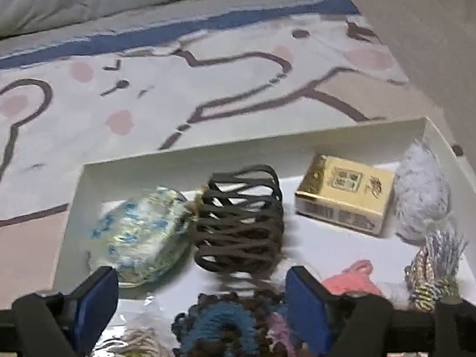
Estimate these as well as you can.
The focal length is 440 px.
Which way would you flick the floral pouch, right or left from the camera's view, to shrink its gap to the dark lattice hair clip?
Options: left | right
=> right
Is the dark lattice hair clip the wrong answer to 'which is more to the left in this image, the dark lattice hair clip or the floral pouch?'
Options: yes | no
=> yes
